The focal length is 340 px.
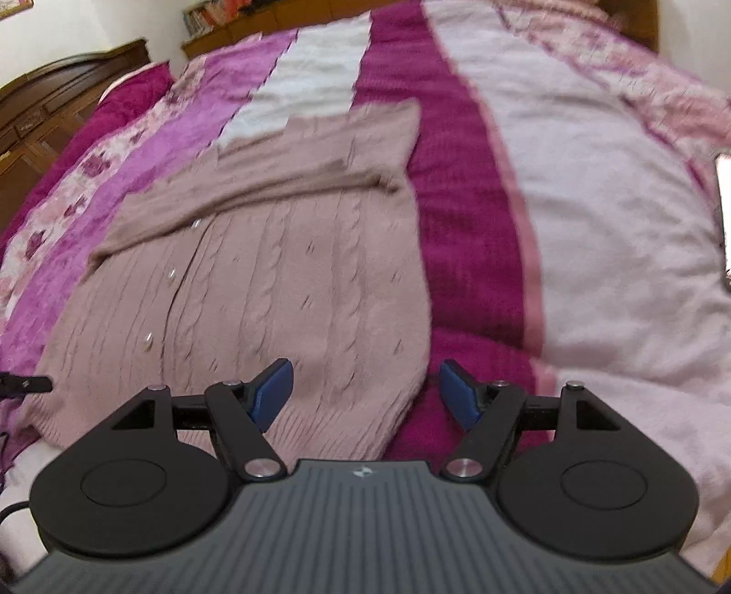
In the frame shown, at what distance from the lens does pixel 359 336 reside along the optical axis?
210 millimetres

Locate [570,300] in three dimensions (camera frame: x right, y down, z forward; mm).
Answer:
(133, 9, 191)

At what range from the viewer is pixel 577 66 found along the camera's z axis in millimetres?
408

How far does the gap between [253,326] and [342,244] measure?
9.3 cm

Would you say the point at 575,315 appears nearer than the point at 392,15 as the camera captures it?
Yes

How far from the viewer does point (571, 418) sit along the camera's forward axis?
6.7cm

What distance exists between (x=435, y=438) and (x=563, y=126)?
0.353 metres

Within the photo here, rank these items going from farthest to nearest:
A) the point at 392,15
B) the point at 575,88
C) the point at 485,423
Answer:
1. the point at 392,15
2. the point at 575,88
3. the point at 485,423

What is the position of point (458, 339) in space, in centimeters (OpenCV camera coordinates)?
(5.3, 3.0, 18.5)

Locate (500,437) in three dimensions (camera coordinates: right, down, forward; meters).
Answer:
(0.030, 0.033, 0.065)

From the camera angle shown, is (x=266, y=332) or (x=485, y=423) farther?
(x=266, y=332)

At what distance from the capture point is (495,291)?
20.9 centimetres

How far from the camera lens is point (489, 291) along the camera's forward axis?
209mm

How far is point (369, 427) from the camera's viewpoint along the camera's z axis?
15.1cm

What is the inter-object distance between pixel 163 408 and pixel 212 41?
288.4 cm

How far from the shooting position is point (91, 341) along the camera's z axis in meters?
0.296

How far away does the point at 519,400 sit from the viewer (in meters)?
0.081

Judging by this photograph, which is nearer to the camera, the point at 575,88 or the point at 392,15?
the point at 575,88

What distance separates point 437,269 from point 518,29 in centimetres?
88.4

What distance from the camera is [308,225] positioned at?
11.58 inches

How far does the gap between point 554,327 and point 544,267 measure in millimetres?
45

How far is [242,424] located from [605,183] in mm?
317

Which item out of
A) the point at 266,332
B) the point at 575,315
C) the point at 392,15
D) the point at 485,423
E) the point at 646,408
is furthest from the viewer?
the point at 392,15
